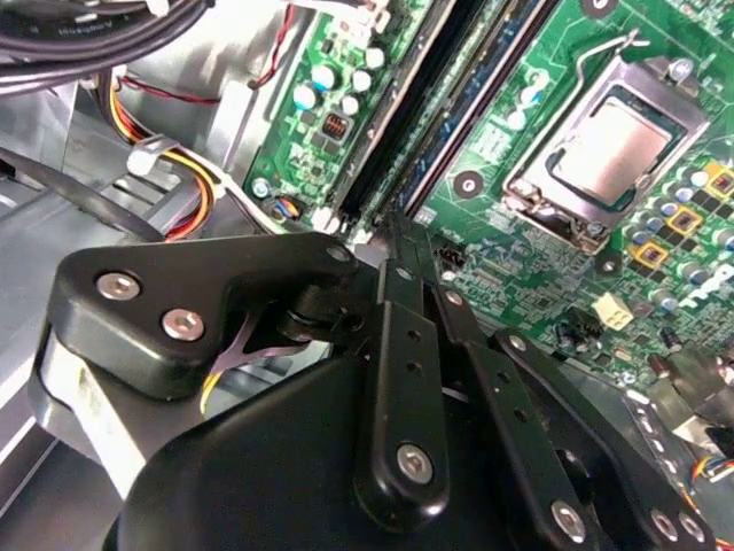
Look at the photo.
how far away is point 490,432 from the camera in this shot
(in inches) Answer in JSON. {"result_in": 3}
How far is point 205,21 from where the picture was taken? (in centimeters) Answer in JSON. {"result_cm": 17}
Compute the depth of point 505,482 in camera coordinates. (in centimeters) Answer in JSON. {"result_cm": 7}
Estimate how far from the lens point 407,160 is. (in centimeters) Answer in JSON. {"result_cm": 18}
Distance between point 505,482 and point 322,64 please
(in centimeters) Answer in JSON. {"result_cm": 14}
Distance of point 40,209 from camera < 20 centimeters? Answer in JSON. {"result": true}
